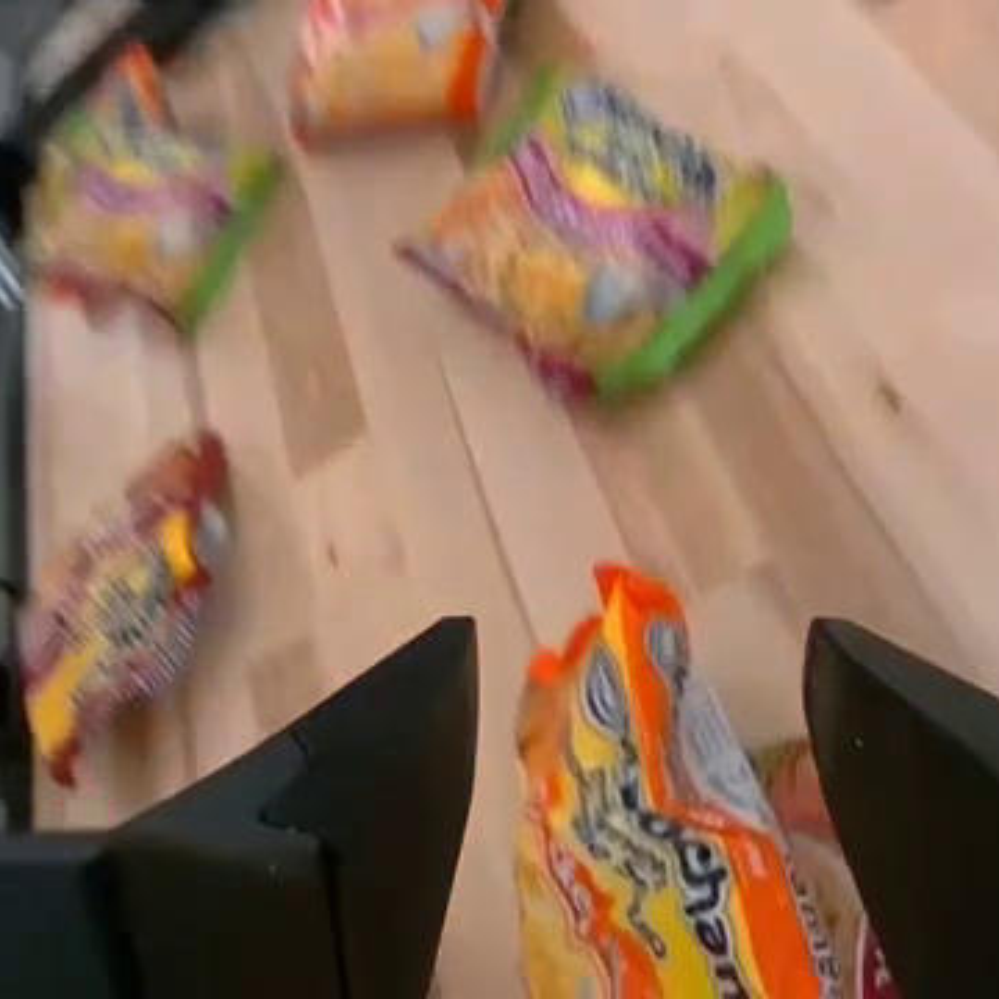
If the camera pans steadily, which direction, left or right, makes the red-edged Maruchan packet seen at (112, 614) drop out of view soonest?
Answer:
right
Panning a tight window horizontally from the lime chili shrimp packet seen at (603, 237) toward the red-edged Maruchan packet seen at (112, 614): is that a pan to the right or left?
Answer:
left
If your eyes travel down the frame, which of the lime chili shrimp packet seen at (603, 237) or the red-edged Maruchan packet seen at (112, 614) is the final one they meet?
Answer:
the red-edged Maruchan packet
